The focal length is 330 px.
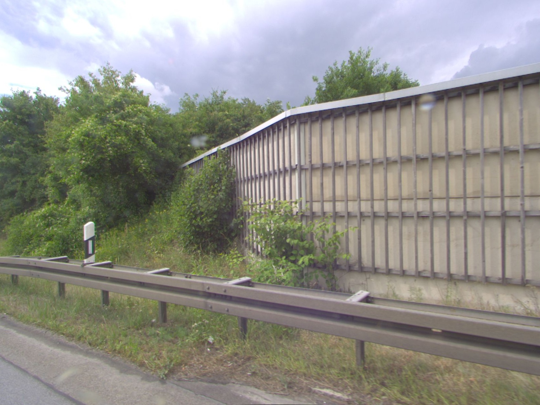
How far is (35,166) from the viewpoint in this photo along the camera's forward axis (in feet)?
64.8

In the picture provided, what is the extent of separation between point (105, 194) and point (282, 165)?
908cm

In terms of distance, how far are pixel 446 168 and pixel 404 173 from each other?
534mm

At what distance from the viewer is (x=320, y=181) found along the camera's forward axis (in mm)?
5365

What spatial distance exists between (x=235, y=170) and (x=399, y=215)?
4.20 meters

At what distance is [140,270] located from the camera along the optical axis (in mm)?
8503

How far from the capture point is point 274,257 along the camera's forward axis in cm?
521

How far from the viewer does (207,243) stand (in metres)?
7.89

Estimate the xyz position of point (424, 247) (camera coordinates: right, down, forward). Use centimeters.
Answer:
(213, 60, 450)

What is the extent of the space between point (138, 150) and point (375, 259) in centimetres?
933

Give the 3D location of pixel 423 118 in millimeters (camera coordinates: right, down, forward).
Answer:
(2123, -1114, 4531)

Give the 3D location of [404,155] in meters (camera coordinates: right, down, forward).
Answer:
(1.91, -0.65, 4.66)

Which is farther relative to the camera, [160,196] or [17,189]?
[17,189]

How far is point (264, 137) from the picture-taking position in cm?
654

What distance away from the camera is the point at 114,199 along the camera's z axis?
38.7 ft

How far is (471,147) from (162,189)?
1089 centimetres

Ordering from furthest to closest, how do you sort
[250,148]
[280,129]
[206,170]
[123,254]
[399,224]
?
[123,254] > [206,170] > [250,148] > [280,129] > [399,224]

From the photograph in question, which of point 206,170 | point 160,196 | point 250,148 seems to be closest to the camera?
point 250,148

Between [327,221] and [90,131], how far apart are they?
9337mm

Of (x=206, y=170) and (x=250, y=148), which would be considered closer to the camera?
(x=250, y=148)

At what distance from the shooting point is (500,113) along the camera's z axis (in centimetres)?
406

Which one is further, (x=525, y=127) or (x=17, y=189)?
(x=17, y=189)

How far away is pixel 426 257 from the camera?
177 inches
